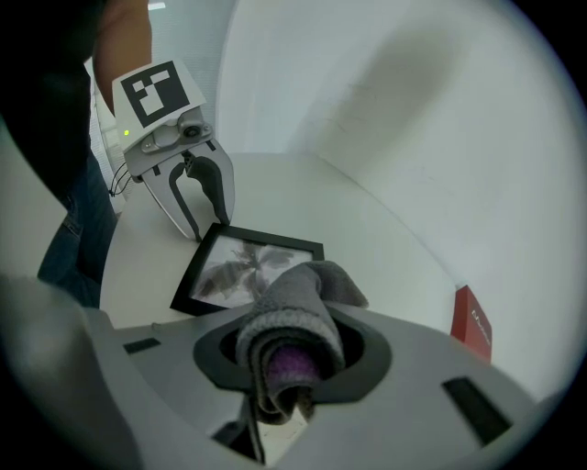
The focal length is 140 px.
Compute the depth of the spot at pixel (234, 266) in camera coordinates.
14.4 centimetres.
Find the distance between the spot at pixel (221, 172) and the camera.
15.7 centimetres.
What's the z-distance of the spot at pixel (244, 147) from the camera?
92.0 centimetres.
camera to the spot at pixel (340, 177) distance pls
41.4 centimetres.
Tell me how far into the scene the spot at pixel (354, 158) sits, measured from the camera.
41.1 centimetres.
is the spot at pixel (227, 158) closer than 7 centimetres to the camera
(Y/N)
N.
